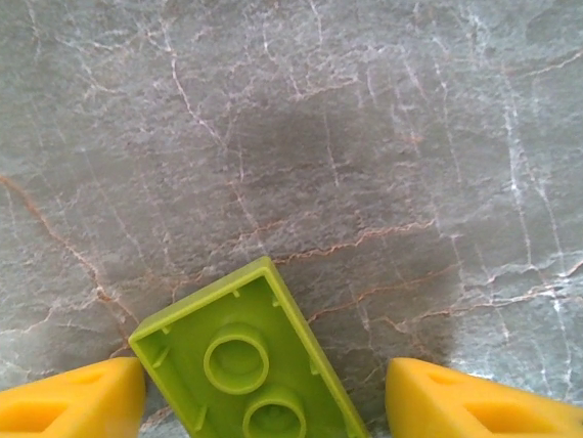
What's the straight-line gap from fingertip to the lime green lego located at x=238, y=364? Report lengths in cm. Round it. 1
